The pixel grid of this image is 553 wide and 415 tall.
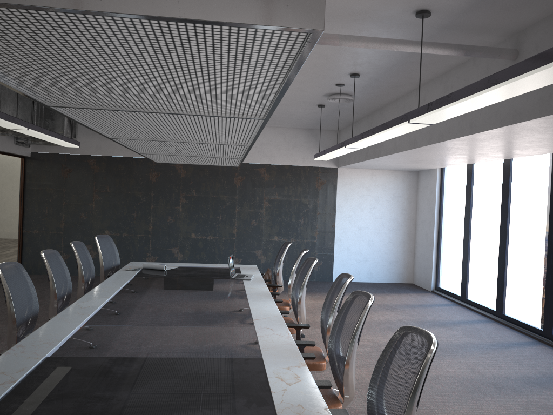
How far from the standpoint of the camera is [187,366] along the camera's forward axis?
2.93 metres

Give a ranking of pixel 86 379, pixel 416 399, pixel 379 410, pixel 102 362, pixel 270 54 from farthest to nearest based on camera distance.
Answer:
pixel 102 362
pixel 86 379
pixel 379 410
pixel 416 399
pixel 270 54

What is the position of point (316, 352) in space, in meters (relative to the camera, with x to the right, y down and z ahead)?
(0.35, 1.28, 4.24)

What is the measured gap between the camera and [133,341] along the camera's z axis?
337 cm

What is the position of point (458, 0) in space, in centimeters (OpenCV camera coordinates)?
(137, -157, 362)

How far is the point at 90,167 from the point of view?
33.0 feet

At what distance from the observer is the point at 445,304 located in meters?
8.73

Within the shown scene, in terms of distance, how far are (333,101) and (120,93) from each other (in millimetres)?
5071

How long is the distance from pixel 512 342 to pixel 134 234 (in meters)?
7.35

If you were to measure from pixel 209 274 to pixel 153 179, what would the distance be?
14.6ft

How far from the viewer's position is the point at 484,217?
324 inches

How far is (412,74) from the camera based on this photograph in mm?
5733

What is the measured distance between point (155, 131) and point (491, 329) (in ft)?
18.8

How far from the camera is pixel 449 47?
4131mm

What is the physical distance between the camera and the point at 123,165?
1012 centimetres

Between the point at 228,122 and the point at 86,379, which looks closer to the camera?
the point at 86,379

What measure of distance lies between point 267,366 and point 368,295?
85 cm

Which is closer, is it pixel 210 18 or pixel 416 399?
pixel 210 18

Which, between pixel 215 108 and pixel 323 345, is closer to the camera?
pixel 215 108

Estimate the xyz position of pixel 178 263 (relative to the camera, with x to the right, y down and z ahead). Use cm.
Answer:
(-147, 85, 720)

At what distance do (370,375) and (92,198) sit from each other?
7.30 meters

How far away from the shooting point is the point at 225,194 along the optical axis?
1038 centimetres

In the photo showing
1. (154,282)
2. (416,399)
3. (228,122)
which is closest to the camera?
(416,399)
